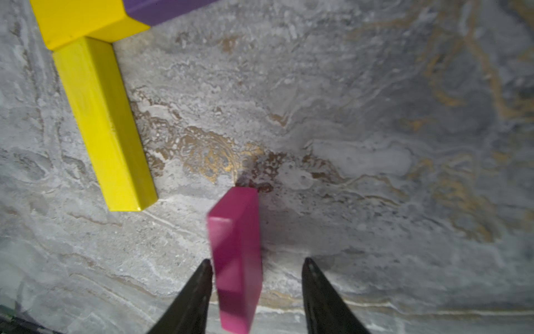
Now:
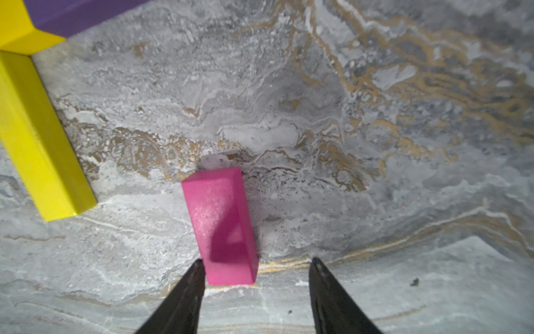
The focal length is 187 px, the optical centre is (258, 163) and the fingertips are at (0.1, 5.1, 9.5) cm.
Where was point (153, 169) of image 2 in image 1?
[222, 175]
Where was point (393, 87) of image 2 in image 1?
out of view
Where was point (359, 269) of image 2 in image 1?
[458, 330]
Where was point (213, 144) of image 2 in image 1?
[297, 159]
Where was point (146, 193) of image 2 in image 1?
[210, 198]
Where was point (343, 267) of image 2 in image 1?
[435, 323]
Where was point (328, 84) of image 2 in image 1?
[472, 105]
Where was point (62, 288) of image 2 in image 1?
[113, 270]
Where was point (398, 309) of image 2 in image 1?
out of view
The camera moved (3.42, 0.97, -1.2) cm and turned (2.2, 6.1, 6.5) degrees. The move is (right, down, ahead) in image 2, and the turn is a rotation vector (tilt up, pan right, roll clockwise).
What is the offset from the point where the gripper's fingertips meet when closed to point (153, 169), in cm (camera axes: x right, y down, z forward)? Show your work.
In image 1: (222, 175)
Lens distortion: small
Without the rotation = (222, 175) rotated by (-2.2, -6.1, -6.5) degrees = (203, 188)
Shift in x = 203 - 153 = 50 px
Pixels from centre = 203 - 258 = -55 px
Depth = (focal length * move right - pixels from centre * move ahead) / shift = (187 * 3.42 - (-55) * (-1.2)) / 50 = (639.54 - 66) / 50 = 573.54 / 50 = 11.5 cm
Right of the camera = (x - centre x) * depth / focal length = (153 - 258) * 11.5 / 187 = -6.5 cm
Down from the camera = (y - centre y) * depth / focal length = (169 - 163) * 11.5 / 187 = 0.4 cm
Offset = (right, down, depth) - fingertips = (-6.5, 0.4, 11.5) - (0.1, 5.1, 9.5) = (-6.6, -4.7, 2.0) cm
Would the fingertips close on that exact spot? no
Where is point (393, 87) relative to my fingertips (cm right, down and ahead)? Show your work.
In image 1: out of view, so can't triangulate
Depth ≈ 8.3 cm
Right of the camera ≈ 6.0 cm
Down from the camera ≈ -3.2 cm
Offset = (right, down, depth) - fingertips = (6.0, -3.2, 8.3) - (0.1, 5.1, 9.5) = (5.9, -8.3, -1.2) cm
Would the fingertips close on that exact spot? no
